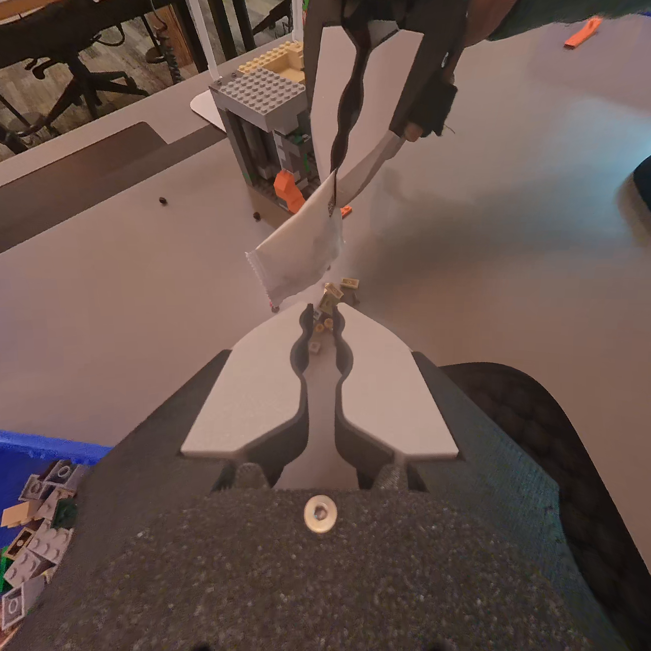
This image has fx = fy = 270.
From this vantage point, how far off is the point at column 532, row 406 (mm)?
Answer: About 177 millimeters.
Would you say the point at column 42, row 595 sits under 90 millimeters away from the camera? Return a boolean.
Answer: True
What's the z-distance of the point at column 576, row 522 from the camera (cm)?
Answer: About 14.8 centimeters.
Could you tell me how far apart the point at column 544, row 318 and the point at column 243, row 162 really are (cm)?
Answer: About 32.3 centimeters.
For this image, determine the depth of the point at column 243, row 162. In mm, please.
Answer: About 294 millimeters.
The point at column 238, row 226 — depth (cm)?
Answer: About 29.8 centimeters.
